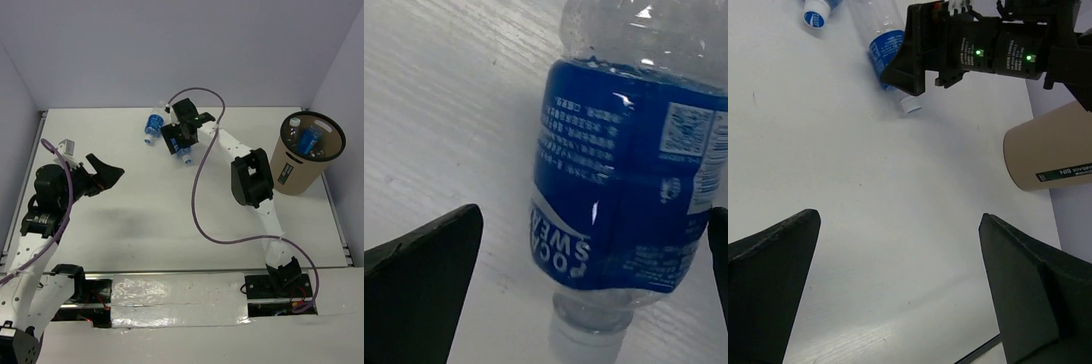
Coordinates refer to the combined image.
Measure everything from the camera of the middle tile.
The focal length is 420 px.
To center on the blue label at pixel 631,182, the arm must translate right.
